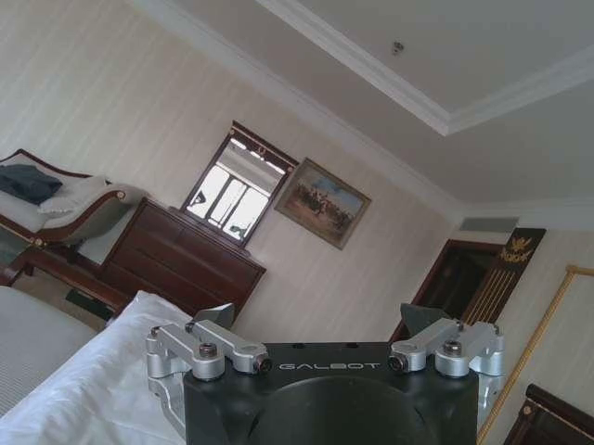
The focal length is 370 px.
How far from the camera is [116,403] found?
2.736ft

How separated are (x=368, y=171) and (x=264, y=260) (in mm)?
1382

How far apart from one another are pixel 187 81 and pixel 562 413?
3.68 meters

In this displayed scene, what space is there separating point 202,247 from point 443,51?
222.5 cm

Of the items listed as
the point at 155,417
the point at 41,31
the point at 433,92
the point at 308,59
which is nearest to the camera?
the point at 155,417

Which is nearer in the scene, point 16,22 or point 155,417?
point 155,417

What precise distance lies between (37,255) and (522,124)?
2.65m

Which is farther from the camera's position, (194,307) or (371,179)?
(371,179)

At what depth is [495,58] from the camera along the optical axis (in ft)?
6.67

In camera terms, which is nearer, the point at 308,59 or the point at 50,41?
the point at 308,59

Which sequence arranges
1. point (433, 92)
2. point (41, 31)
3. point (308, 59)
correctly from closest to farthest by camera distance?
point (433, 92) < point (308, 59) < point (41, 31)

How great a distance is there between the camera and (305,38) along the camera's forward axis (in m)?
2.62

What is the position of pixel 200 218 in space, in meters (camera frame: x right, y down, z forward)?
(-0.910, -0.093, 3.404)

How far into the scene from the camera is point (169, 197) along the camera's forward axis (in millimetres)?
3395

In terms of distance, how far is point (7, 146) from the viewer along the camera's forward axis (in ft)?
10.28

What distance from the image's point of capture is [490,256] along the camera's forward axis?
10.935ft

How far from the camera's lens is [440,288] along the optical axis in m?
3.75

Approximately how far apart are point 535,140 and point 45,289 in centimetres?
343.0

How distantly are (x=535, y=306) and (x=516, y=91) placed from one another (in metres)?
1.41

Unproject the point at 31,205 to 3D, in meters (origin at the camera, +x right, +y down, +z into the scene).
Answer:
(-1.944, -0.168, 2.634)

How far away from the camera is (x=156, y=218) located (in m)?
2.94

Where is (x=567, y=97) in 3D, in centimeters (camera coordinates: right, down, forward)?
(137.8, -67.2, 186.5)

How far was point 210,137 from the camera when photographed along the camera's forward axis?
3.45 m
